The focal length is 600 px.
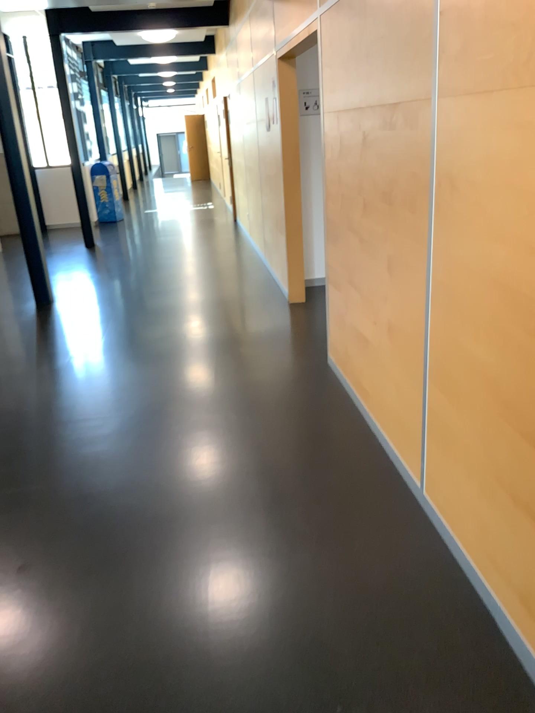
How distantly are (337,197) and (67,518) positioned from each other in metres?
2.02

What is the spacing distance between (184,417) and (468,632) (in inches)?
78.9

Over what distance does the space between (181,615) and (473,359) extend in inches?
50.5

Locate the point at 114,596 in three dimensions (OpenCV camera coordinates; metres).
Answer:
(-0.54, 0.88, 2.12)

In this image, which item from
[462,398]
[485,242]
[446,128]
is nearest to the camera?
[485,242]

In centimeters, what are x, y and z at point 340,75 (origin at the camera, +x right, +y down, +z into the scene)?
(36, -132, 288)

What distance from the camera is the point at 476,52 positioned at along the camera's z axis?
5.22ft

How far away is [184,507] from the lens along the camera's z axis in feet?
8.58

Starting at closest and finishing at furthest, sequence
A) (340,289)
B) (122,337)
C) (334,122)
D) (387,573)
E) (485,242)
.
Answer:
1. (485,242)
2. (387,573)
3. (334,122)
4. (340,289)
5. (122,337)

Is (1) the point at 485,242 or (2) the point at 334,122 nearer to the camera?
(1) the point at 485,242

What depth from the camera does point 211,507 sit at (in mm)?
2604

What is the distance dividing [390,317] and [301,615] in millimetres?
1267

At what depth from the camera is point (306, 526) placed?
2.43 meters

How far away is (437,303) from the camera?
2068mm

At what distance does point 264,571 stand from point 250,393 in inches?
65.4

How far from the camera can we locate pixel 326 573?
2164 mm

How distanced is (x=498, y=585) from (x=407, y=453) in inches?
32.0

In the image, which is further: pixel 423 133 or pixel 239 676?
pixel 423 133

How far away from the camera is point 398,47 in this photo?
6.97 ft

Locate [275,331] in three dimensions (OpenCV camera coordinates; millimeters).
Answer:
(78, -140, 4848)

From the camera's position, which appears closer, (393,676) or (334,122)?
(393,676)

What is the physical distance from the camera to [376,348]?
9.34 ft

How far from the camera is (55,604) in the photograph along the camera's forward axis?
210 centimetres
